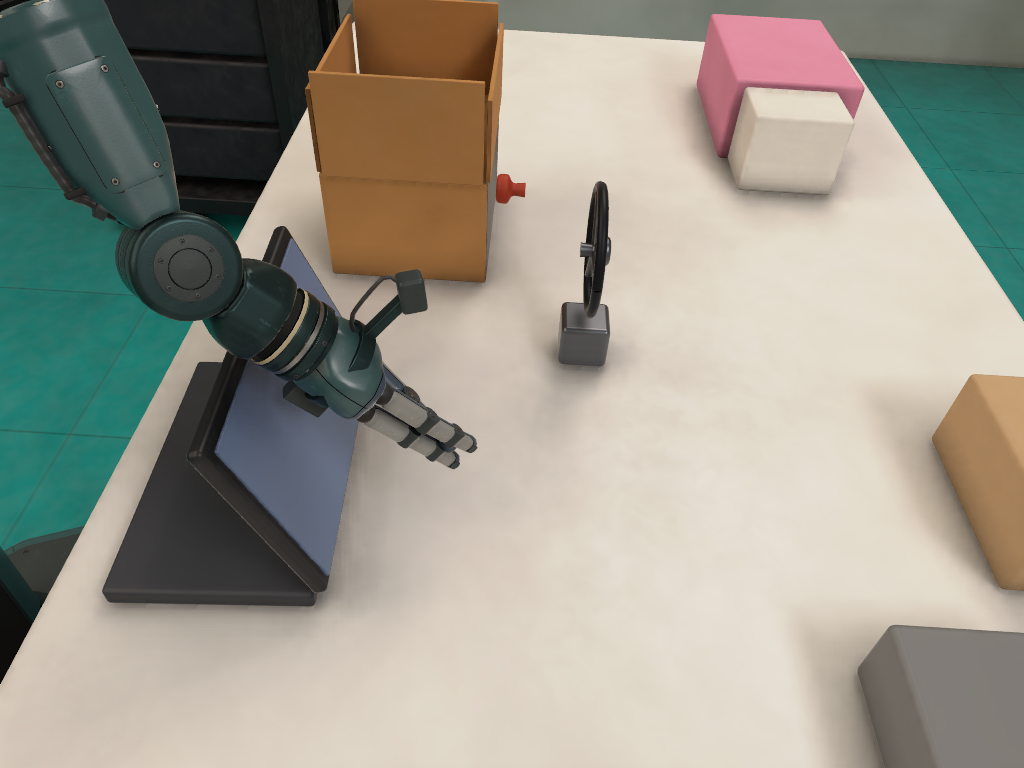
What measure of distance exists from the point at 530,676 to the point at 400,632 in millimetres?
104

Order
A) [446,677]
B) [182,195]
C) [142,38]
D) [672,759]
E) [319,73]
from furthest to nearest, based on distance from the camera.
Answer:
[182,195], [142,38], [319,73], [446,677], [672,759]

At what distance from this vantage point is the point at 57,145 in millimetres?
420

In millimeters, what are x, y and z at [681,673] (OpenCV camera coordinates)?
(126, 216, 581)

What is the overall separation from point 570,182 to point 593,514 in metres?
0.568

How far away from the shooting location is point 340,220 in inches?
33.96

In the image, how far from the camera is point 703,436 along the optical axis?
754mm

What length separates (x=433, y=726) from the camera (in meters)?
0.545

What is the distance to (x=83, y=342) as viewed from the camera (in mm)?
1957

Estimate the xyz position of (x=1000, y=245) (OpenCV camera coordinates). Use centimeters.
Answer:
(154.0, -43.7, 245.9)

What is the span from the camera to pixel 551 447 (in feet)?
2.413

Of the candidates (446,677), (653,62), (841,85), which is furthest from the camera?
(653,62)

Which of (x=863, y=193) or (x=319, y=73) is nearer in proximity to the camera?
(x=319, y=73)

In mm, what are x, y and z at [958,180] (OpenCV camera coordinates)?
(1575, -718, 2750)

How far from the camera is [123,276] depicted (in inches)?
18.47

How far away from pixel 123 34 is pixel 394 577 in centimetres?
187.8

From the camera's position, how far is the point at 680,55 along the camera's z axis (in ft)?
4.714

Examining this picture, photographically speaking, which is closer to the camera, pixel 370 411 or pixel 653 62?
pixel 370 411

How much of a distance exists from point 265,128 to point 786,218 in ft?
5.086

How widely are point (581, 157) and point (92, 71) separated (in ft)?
2.689

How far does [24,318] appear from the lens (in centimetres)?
201.2

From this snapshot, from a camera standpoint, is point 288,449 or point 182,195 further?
point 182,195

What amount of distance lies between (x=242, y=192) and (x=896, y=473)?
2002 mm
